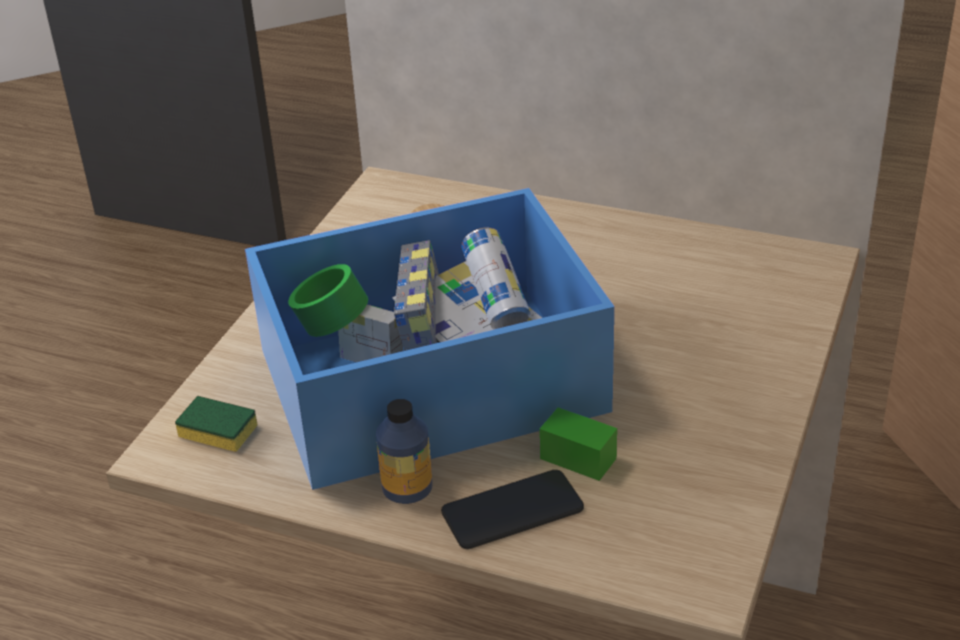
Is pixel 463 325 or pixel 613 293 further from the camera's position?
pixel 613 293

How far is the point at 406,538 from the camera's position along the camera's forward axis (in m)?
1.662

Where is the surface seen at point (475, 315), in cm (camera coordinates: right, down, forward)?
(-0.6, -0.6, 183.1)

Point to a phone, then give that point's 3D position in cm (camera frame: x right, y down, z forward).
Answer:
(511, 509), at (3.8, 22.6, 168.2)

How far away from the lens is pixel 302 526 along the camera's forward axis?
169.2 cm

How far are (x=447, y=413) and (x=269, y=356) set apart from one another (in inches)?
11.33

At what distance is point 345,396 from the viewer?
1668 millimetres

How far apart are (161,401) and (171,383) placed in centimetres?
6.2

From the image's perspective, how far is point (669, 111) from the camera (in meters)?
2.088

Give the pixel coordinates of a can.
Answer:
(495, 278)

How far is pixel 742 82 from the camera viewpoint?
201.7cm

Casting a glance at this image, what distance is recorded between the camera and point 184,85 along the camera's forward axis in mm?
3321

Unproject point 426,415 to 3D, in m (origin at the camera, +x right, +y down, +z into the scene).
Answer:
(-0.066, 0.117, 1.727)

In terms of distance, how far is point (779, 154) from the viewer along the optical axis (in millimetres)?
2062

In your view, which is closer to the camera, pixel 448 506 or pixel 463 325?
pixel 448 506

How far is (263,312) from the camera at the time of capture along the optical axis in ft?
5.965

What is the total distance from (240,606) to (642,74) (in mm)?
1228

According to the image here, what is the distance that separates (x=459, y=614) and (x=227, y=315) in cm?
108.9

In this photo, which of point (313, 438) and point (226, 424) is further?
point (226, 424)
